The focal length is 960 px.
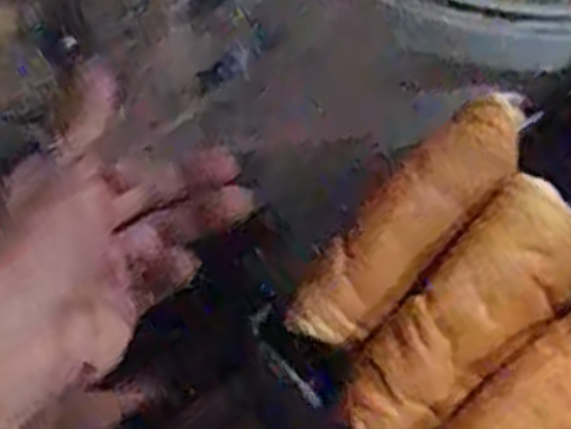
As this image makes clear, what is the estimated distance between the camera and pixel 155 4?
539mm

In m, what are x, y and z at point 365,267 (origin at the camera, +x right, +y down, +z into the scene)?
(0.038, 0.025, 0.457)

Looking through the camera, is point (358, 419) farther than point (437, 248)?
No

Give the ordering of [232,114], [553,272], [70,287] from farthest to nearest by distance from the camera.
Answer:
[232,114], [553,272], [70,287]

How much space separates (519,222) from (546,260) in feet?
0.075

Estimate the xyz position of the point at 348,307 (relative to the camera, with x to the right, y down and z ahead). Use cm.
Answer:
(3.0, 4.5, 45.8)

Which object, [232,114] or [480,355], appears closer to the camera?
[480,355]

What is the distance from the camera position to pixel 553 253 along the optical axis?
1.498 ft

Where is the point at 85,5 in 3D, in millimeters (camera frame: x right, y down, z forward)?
(-104, -108, 495)

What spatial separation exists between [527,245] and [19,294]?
239mm

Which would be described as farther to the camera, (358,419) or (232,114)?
(232,114)

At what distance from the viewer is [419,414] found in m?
0.429

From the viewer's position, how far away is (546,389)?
0.424 metres

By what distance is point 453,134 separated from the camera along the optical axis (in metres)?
0.460

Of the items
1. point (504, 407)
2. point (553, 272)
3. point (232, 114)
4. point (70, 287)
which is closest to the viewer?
point (70, 287)

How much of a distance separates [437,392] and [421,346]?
0.072 feet

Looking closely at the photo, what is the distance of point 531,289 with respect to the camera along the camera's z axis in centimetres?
45.4

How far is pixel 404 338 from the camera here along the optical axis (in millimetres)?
439

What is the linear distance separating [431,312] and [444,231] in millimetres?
46

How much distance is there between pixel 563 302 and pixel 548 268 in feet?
0.070

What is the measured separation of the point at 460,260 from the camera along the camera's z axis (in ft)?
1.462

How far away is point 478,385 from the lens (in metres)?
0.444
